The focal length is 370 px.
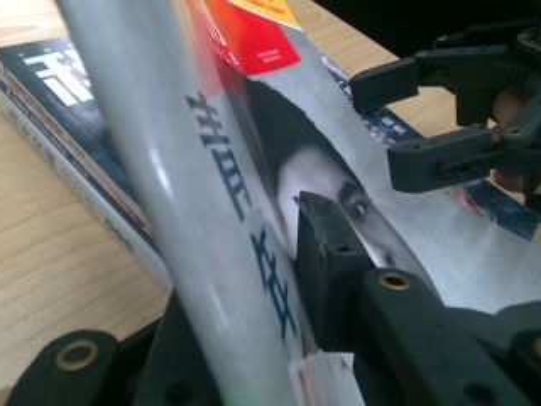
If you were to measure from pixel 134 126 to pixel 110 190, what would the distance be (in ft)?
0.385

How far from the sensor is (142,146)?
0.047m

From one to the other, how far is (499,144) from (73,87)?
0.642ft

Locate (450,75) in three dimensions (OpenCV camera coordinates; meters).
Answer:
(0.102, -0.073, 0.218)

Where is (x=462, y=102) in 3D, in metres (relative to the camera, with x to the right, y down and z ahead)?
(0.113, -0.060, 0.226)

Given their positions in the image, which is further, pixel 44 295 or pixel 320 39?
pixel 320 39

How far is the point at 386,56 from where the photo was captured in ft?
1.333

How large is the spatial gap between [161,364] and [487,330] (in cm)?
6.0

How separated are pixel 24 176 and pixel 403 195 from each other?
0.202m

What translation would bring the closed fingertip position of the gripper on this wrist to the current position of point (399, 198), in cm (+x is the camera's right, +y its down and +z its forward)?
(7.2, -1.0, 10.0)

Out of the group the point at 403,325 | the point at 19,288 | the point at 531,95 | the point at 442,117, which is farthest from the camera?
the point at 442,117

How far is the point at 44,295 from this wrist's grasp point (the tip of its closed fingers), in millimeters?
101

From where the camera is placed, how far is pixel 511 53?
205 mm

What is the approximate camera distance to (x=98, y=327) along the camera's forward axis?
0.142 metres

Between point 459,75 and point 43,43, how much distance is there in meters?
0.230

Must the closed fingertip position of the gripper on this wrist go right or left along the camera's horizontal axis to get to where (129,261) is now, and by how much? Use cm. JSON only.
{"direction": "left", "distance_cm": 6.5}

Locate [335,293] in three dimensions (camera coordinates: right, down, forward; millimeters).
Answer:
(13, 19, 79)

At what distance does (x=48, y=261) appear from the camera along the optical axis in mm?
150

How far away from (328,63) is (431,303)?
0.226 m

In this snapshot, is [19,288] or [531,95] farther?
[531,95]

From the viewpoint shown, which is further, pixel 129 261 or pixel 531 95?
pixel 531 95

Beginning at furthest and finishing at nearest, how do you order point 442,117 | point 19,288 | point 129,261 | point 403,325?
point 442,117, point 129,261, point 19,288, point 403,325

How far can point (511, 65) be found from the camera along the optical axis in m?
0.201

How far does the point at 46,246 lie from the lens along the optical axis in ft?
0.506

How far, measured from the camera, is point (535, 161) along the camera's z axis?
15.1 centimetres

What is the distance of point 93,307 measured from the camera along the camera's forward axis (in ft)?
0.478

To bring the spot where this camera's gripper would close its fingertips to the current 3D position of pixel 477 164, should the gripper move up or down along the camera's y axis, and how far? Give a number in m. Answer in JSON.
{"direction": "up", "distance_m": 0.024}
